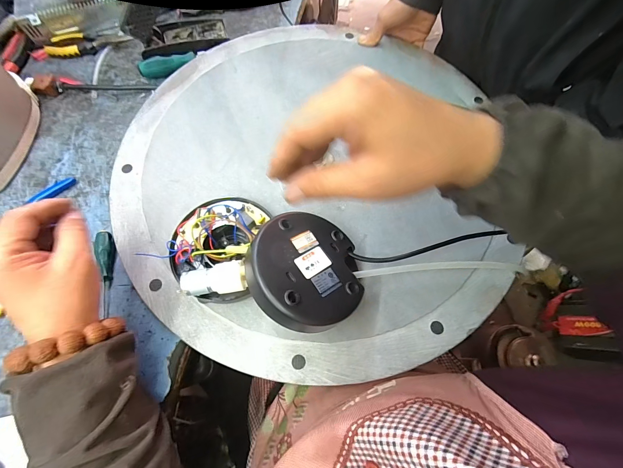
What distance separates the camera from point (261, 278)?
0.959 feet

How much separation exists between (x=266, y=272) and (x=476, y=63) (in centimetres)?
46.0

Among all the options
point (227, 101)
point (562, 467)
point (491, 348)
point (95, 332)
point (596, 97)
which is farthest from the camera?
point (491, 348)

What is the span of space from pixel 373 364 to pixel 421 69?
495 millimetres

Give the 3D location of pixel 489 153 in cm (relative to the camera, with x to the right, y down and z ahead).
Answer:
(11.3, -5.1, 18.7)

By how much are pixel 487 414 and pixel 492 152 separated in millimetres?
189

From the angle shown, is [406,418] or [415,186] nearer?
[415,186]

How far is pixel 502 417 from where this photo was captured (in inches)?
8.28

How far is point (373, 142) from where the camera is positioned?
0.583 ft

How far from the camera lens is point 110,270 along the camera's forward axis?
0.403 m

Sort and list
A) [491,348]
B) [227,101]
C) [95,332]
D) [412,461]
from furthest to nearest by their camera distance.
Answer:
[491,348]
[227,101]
[95,332]
[412,461]

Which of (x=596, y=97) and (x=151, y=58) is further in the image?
(x=151, y=58)

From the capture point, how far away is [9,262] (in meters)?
0.243

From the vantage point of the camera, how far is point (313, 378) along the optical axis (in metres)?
0.340

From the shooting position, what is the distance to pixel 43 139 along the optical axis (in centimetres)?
50.8

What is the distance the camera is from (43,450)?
24.0cm

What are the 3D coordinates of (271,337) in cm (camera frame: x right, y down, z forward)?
(-4.8, 12.5, 35.6)

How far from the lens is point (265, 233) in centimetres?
32.0

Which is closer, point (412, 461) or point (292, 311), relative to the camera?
point (412, 461)

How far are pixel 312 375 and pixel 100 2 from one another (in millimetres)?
800

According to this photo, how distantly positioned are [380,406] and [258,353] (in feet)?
0.503

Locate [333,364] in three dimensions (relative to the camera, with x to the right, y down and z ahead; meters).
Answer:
(0.026, 0.152, 0.346)

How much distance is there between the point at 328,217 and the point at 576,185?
26.1 centimetres
